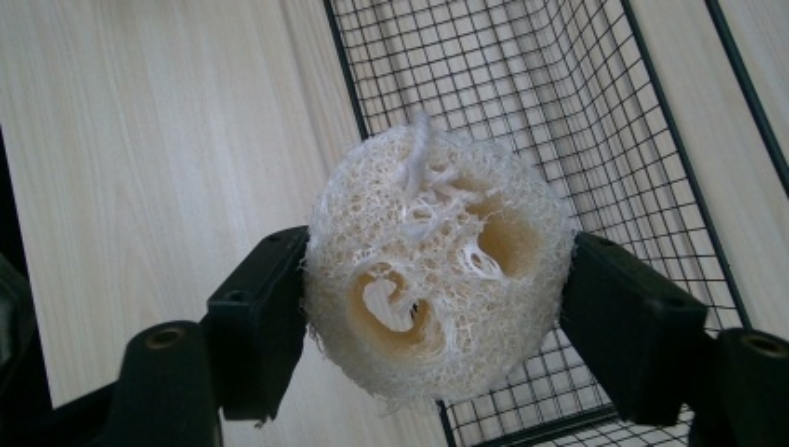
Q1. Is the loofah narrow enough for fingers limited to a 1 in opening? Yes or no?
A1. No

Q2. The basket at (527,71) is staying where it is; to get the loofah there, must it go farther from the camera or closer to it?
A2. Farther

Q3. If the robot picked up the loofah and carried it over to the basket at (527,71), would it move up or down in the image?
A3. Up

